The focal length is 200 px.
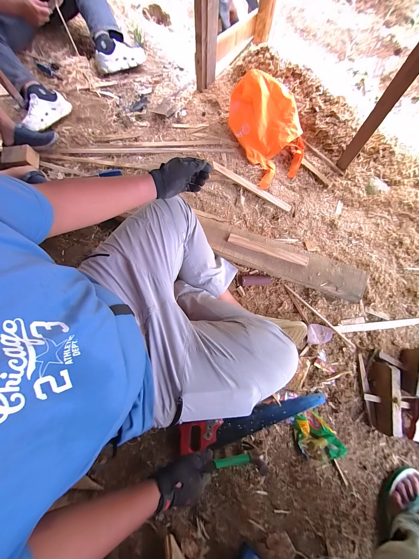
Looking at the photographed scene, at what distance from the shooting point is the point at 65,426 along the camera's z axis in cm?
22.6

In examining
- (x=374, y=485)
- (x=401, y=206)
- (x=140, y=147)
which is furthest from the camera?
(x=140, y=147)

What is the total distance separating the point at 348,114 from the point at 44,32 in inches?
72.57

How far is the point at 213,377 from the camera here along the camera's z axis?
1.380ft

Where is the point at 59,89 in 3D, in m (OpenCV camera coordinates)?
(-0.855, -1.080, 1.114)

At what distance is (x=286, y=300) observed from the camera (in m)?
0.723

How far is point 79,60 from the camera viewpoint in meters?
1.182

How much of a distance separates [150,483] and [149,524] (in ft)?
0.895

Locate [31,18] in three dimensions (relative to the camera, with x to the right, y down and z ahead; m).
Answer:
(-0.929, -1.360, 1.022)

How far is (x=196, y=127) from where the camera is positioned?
1004 millimetres

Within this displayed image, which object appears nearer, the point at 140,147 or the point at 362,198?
the point at 362,198

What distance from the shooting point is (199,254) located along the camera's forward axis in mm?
644

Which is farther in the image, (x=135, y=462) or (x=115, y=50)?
(x=115, y=50)

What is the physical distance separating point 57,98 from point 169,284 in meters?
1.257

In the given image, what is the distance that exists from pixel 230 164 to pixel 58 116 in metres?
0.943

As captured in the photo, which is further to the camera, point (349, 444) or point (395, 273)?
point (395, 273)

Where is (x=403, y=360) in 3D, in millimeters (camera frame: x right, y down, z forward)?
(635, 265, 639)

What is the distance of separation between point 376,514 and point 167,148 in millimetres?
1531

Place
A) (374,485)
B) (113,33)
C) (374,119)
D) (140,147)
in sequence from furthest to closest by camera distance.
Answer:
(113,33) → (140,147) → (374,119) → (374,485)

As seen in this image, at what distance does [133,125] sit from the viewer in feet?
3.367

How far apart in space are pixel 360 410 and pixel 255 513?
425 mm

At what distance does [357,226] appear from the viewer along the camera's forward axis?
835mm

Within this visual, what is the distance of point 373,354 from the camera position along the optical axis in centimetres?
65.0
